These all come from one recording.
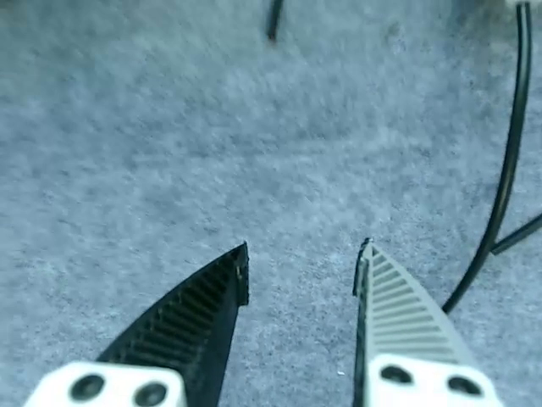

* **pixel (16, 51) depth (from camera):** 7 in
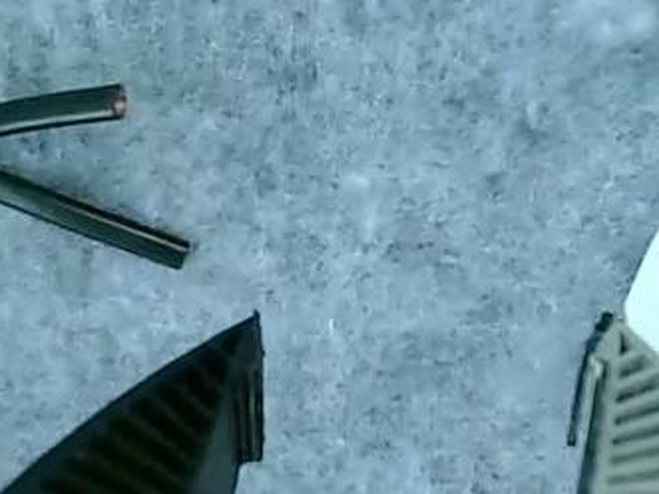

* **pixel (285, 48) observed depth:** 6 in
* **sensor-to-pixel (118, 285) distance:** 6 in
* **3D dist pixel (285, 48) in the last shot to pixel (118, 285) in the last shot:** 2 in
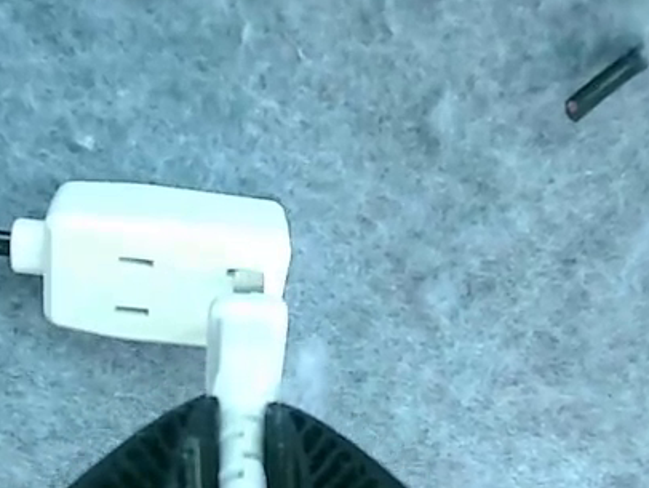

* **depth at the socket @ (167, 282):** 6 in
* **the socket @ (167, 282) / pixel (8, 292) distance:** 2 in
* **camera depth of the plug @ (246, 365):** 5 in
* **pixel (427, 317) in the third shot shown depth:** 7 in
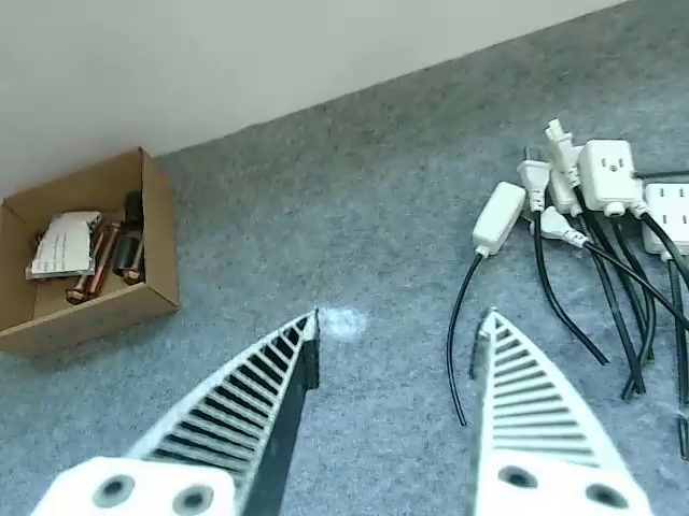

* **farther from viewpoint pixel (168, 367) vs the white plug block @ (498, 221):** pixel (168, 367)
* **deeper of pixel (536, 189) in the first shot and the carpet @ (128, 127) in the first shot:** the carpet @ (128, 127) in the first shot
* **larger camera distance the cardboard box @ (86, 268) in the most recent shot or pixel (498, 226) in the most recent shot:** the cardboard box @ (86, 268) in the most recent shot
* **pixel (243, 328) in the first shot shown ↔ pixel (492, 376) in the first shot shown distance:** 4 in
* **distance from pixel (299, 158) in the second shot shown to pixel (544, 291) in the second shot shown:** 2 in
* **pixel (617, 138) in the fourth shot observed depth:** 16 in
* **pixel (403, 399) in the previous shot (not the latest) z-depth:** 7 in
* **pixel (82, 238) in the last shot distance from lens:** 19 in
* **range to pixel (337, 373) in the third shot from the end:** 7 in
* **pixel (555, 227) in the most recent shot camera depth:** 15 in
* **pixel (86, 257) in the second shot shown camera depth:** 6 in
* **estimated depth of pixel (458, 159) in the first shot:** 6 in
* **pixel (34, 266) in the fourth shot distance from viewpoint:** 19 in
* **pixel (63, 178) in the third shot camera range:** 6 in
